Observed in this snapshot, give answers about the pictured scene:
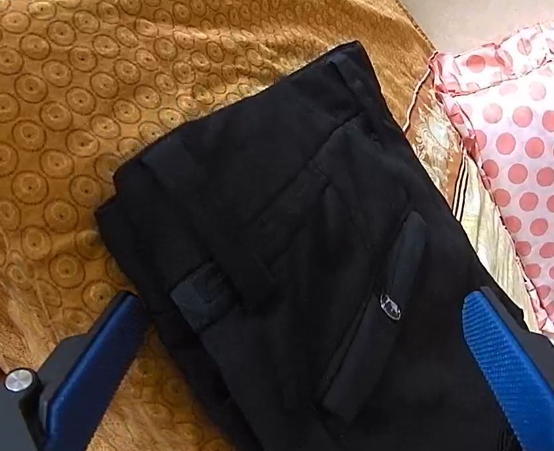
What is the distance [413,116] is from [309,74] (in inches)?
8.03

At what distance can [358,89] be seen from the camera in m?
0.218

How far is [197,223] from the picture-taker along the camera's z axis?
0.109 metres

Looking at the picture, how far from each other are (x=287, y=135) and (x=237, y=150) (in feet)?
0.111

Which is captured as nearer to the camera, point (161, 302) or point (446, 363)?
point (161, 302)

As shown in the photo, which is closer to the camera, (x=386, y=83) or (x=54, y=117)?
(x=54, y=117)

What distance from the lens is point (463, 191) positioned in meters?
0.394

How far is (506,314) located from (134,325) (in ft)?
0.334

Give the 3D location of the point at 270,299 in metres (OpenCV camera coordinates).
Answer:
(-0.002, 0.022, 0.119)

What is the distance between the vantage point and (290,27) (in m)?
0.240

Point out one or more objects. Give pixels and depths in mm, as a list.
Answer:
- bed (45, 96): 112 mm
- folded black pants (308, 281): 135 mm

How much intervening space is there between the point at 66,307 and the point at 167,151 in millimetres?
57

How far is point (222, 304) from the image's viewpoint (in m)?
0.109

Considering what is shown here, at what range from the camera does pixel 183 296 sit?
0.353 ft

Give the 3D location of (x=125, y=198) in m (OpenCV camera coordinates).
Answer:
(-0.042, -0.007, 0.106)

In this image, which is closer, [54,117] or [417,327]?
[54,117]

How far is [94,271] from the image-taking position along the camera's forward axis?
0.115 m

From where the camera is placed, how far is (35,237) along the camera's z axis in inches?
4.13
